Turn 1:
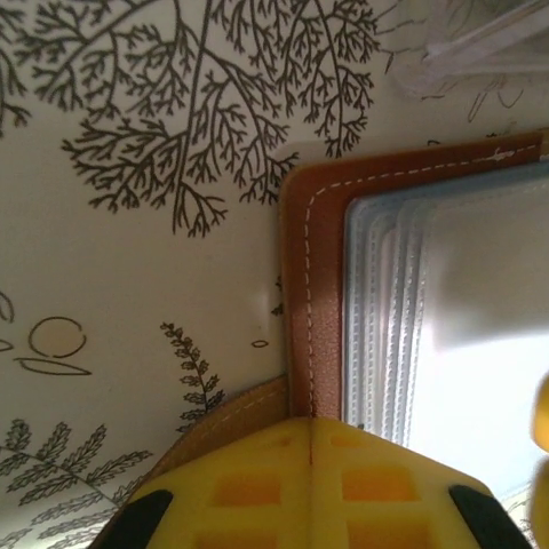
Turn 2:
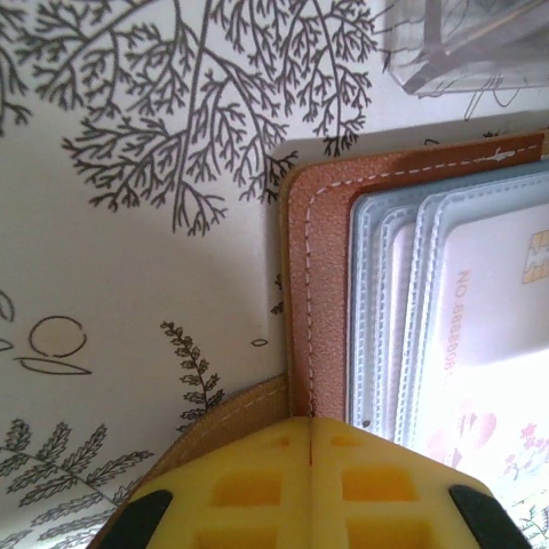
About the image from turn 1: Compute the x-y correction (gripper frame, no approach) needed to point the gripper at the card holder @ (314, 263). right 0.1 centimeters, then up 3.9 centimeters
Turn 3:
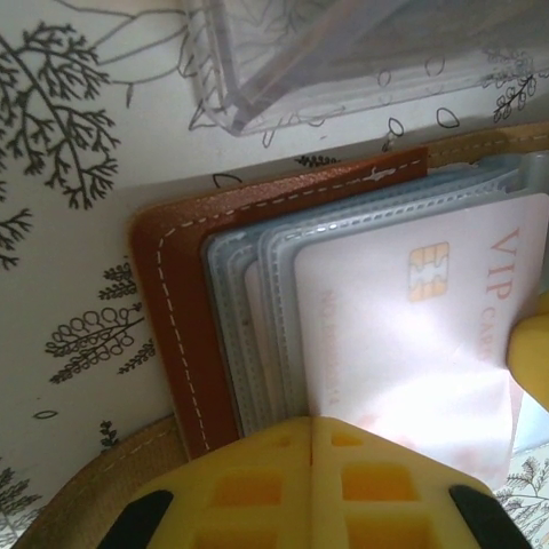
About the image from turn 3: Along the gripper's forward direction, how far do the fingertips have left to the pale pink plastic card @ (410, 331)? 0.7 centimeters
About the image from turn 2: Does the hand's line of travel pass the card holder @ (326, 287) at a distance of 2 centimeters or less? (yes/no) no
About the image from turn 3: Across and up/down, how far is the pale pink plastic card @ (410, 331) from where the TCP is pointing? right 2.0 centimeters, then up 2.2 centimeters
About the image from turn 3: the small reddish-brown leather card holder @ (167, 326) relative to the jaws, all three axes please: left 2.4 centimeters, then up 3.2 centimeters, then back 0.6 centimeters
